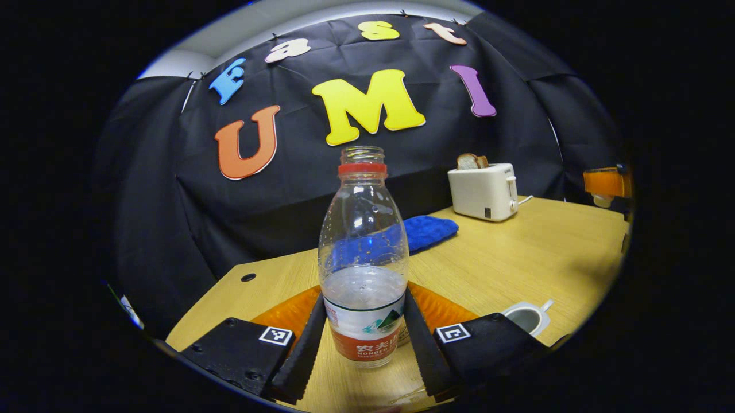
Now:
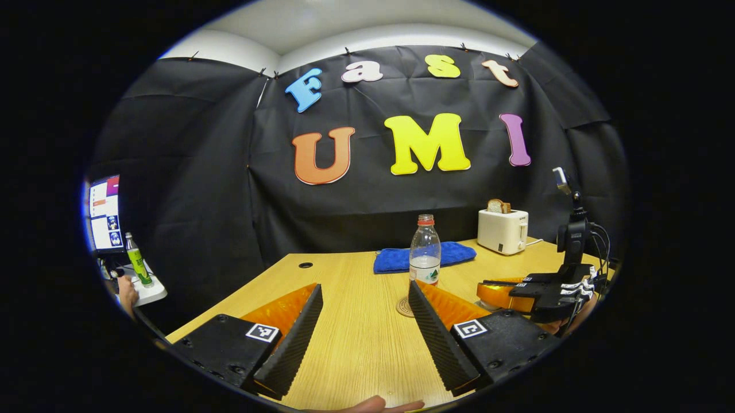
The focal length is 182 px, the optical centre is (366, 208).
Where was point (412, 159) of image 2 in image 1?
[351, 123]
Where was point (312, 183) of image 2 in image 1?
[239, 177]
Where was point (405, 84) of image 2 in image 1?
[336, 51]
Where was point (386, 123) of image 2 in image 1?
[314, 90]
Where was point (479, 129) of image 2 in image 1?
[428, 82]
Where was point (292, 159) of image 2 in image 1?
[216, 156]
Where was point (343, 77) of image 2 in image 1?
[267, 58]
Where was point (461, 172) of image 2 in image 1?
[416, 129]
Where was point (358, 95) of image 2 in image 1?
[282, 72]
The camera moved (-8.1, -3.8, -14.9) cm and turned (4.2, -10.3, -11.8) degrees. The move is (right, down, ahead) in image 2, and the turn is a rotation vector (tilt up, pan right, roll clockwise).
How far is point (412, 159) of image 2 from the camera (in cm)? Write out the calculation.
Match in image 1: (351, 123)
Lens distortion: too large to triangulate
Estimated depth: about 69.5 cm
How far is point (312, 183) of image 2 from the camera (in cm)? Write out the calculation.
Match in image 1: (239, 177)
Lens distortion: too large to triangulate
Estimated depth: about 73.8 cm
